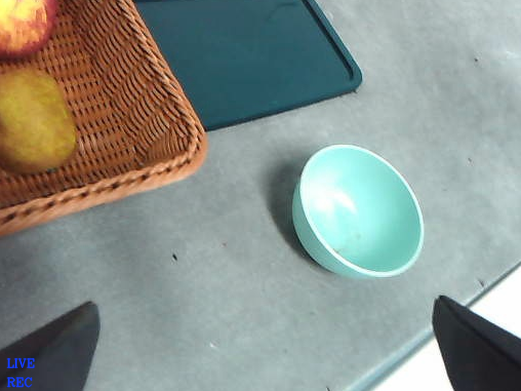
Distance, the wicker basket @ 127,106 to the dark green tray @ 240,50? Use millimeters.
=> ~161 millimeters
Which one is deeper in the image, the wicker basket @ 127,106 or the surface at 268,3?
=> the surface at 268,3
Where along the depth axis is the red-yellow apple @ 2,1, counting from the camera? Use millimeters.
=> ~317 millimeters
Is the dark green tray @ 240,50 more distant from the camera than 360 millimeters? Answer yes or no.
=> yes
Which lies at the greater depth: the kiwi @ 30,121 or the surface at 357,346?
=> the surface at 357,346
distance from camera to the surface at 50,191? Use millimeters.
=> ~338 millimeters
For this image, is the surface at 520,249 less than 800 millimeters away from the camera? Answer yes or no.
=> yes
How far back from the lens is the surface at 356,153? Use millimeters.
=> ~422 millimeters
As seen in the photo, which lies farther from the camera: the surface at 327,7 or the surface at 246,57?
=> the surface at 327,7
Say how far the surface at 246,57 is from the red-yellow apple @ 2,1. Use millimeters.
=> ~235 millimeters
